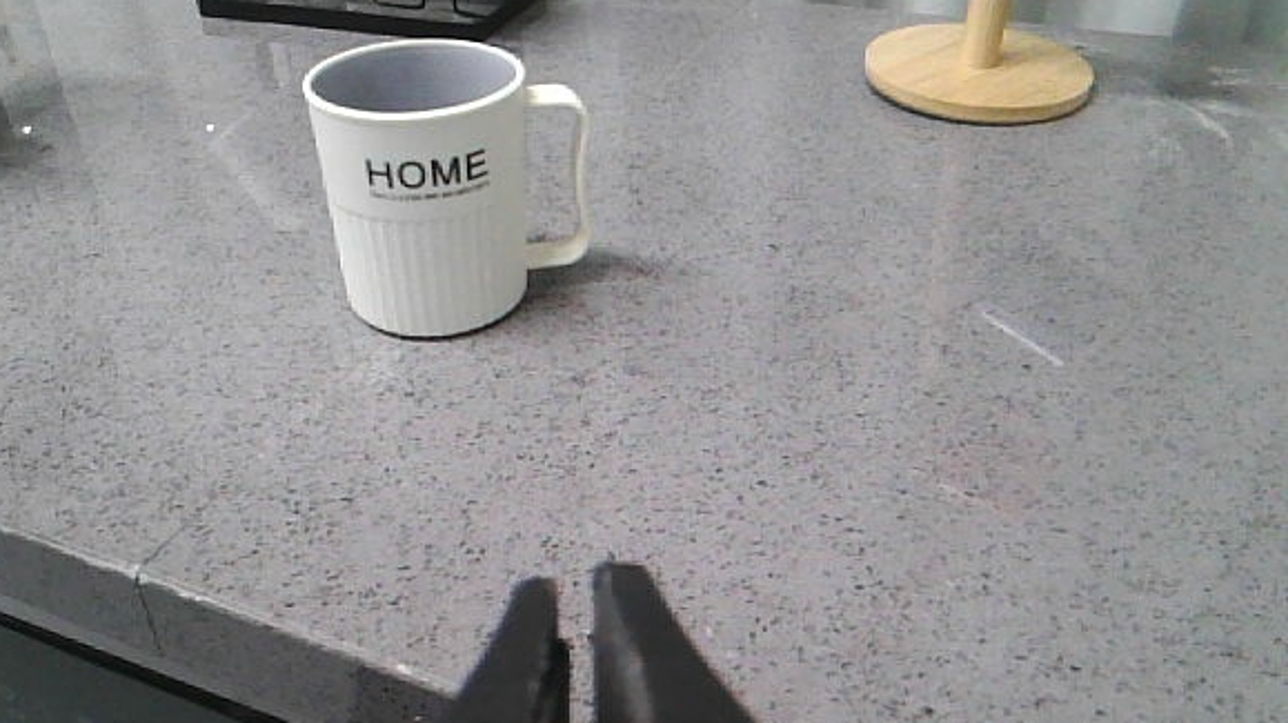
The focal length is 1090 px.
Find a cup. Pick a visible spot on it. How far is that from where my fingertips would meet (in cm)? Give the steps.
Where the fingertips would meet: pixel (591, 655), depth ≈ 11.7 cm
Cup: pixel (421, 116), depth ≈ 35.1 cm
Ahead = object depth - fingertip depth = 35.1 - 11.7 = 23.4 cm
Right of the fingertips ≈ -5.3 cm
Down from the fingertips ≈ -11.0 cm
Straight-line distance = √(ahead² + right² + down²) = √(23.4² + (-5.3)² + (-11.0)²) = 26.4 cm
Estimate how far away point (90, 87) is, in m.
0.687
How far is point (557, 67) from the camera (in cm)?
67.4
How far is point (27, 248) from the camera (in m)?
0.504
